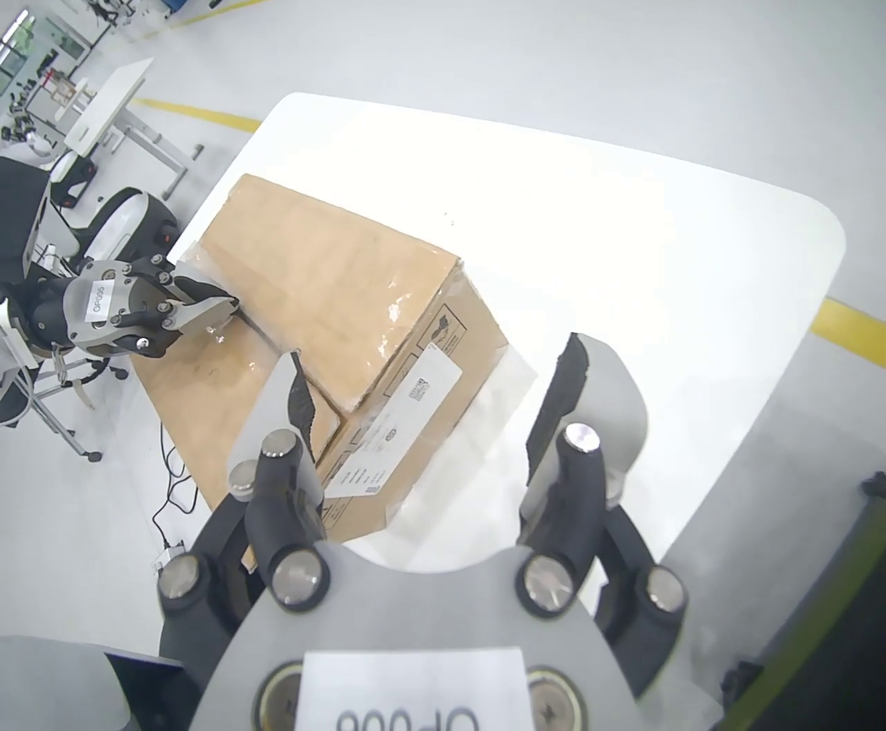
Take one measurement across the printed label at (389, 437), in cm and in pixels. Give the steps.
True span: about 12.7 cm
Edge pixels: (347, 496), (447, 356)
Span in pixels = sqrt((447 - 347)^2 + (496 - 356)^2) = 172 px
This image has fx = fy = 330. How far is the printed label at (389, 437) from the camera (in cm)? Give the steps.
Depth = focal length * true span / span in pixels = 330 * 12.7 / 172 = 24.4 cm
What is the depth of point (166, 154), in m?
1.952
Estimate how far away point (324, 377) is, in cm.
22.2
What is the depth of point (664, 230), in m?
0.308
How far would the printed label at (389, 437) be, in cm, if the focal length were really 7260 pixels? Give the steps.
Depth = focal length * true span / span in pixels = 7260 * 12.7 / 172 = 536.1 cm
